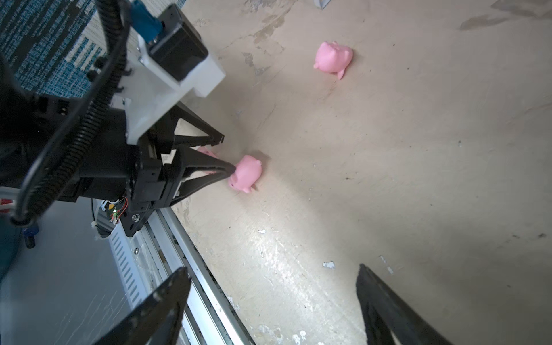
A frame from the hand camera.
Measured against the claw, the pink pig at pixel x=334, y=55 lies right.
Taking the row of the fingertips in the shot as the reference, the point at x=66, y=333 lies below it.
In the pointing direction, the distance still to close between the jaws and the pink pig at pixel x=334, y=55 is 0.18 m.
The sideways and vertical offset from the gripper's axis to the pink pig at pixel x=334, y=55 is 0.07 m to the right and 0.10 m up.
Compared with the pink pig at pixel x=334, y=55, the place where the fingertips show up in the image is lower.
